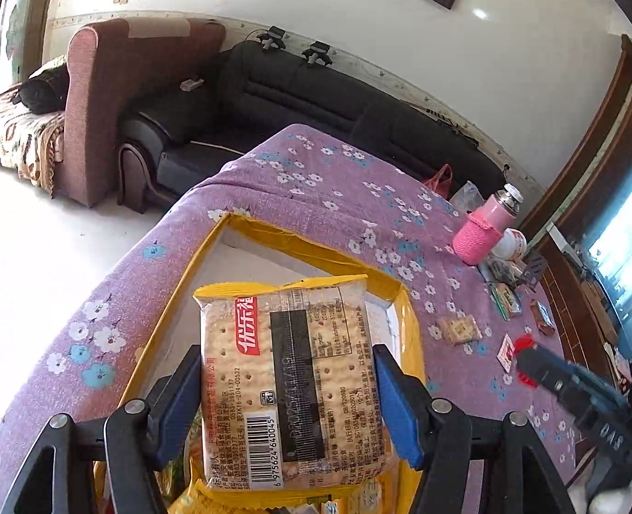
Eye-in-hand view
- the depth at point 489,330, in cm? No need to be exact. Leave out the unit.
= 41
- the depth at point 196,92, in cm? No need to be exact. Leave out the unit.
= 120
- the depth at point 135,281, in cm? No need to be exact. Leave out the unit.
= 22
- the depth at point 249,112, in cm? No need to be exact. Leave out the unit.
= 131
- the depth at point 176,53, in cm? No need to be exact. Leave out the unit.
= 101
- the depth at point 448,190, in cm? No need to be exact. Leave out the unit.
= 113
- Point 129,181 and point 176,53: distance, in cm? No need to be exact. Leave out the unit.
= 70
